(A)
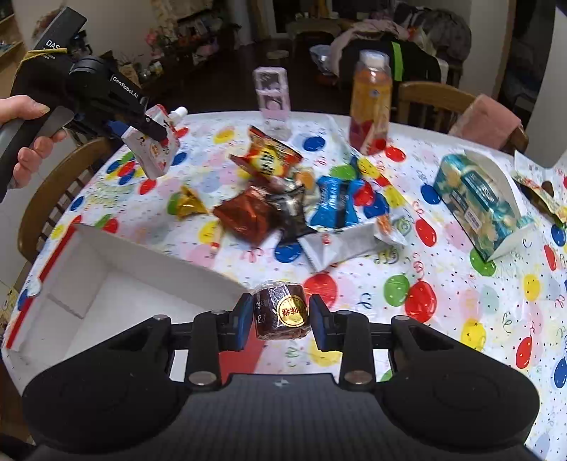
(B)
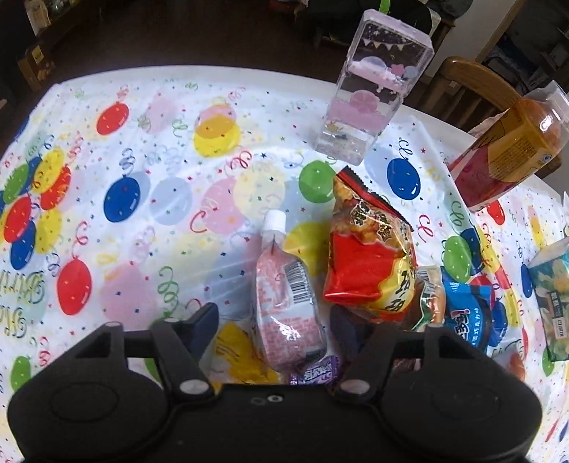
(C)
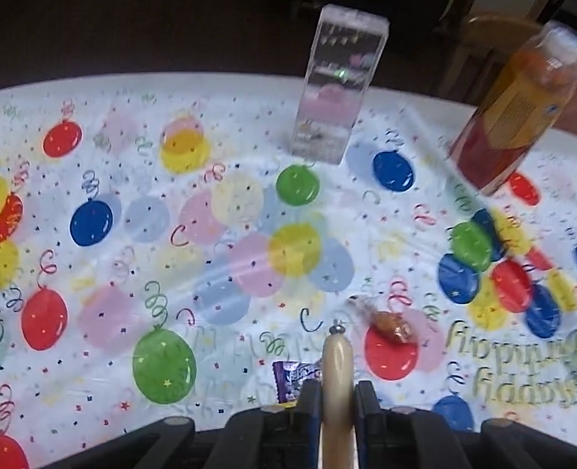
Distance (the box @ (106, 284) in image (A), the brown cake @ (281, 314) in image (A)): 13.4 in
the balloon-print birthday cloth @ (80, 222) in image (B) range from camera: 7.8 in
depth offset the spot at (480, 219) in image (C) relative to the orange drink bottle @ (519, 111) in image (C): 2.1 in
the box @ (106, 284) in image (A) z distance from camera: 13.6 in
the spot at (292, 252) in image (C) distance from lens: 13.8 in
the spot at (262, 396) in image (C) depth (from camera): 11.3 in
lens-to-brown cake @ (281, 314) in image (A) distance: 5.5 in
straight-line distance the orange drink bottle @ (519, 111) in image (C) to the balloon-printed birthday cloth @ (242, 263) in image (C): 10.4 in
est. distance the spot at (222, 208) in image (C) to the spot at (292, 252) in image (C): 2.8 in
